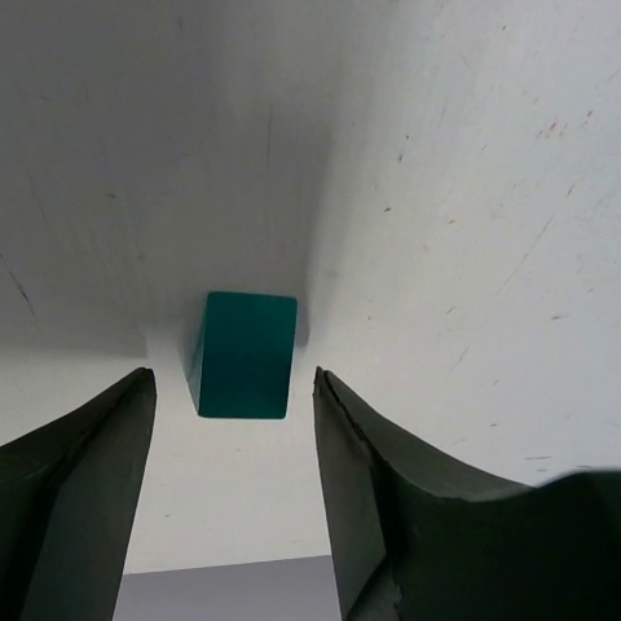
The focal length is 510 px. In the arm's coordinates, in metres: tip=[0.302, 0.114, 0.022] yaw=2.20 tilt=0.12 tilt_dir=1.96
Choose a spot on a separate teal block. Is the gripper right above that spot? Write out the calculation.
Separate teal block: pixel (243, 353)
Spot straight below the gripper: (232, 374)
Offset right in the image: about 0.003 m
Offset up in the image: about 0.011 m
Image right, in the arm's axes = (cos(yaw), sin(yaw)) = (cos(2.20), sin(2.20)) = (-0.589, 0.808)
Image up, in the arm's axes = (-sin(yaw), cos(yaw)) = (-0.808, -0.589)
Move = offset right * image right + offset up * image up = 0.003 * (-0.589, 0.808) + 0.011 * (-0.808, -0.589) = (-0.011, -0.004) m
New position = tip + move = (0.302, 0.114) + (-0.011, -0.004) = (0.291, 0.110) m
Length of the move = sqrt((-0.011)^2 + (-0.004)^2) = 0.012 m
Lined up (within 0.02 m)? 0.012 < 0.02, so yes
